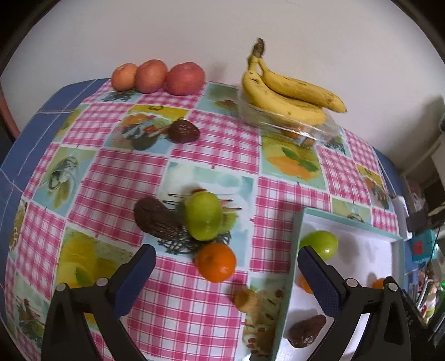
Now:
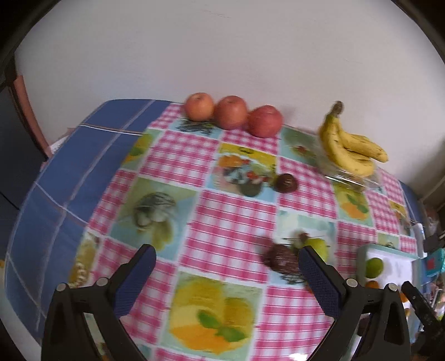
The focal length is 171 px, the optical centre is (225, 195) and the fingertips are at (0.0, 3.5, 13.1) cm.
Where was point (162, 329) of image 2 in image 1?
[53, 285]
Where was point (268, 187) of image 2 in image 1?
[164, 139]
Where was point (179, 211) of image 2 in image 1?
[78, 171]
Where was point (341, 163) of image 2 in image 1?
[263, 105]
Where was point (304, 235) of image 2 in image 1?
[199, 191]
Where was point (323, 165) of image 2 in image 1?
[242, 112]
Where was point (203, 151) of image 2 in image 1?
[114, 115]
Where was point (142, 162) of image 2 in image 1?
[66, 133]
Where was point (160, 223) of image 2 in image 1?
[63, 184]
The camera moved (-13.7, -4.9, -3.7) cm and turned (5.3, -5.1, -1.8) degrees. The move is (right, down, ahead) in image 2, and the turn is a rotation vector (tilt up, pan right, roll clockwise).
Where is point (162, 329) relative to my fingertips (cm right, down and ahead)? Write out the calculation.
In image 1: (53, 285)
Lens distortion: too large to triangulate
Depth by eye: about 15.4 cm
Right of the camera: about -7.8 cm
Down from the camera: about 16.9 cm
Offset = (right, down, depth) - fingertips = (-7.8, 16.9, 15.4) - (0.0, 3.5, 13.1) = (-7.8, 13.4, 2.3) cm
Between the fingers? no
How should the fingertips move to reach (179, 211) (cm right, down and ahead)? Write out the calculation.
In image 1: (78, 171)
Lens distortion: too large to triangulate
Depth by eye: about 24.4 cm
Right of the camera: about -6.7 cm
Down from the camera: about 2.4 cm
Offset = (right, down, depth) - fingertips = (-6.7, 2.4, 24.4) - (0.0, 3.5, 13.1) = (-6.7, -1.1, 11.3) cm
Between the fingers? no
